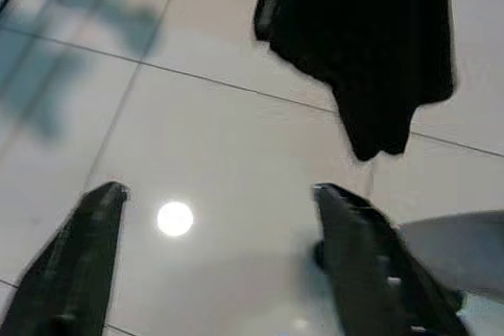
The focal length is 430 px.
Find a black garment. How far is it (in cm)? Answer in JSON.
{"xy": [346, 33], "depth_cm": 19.4}
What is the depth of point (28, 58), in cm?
104.1
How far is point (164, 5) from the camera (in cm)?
108.1
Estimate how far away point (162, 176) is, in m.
0.89
